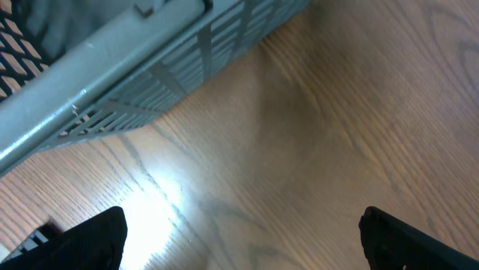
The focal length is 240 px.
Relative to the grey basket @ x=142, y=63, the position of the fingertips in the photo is lower.
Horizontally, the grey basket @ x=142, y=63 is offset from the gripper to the left.
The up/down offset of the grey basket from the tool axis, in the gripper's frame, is 0.06 meters up.
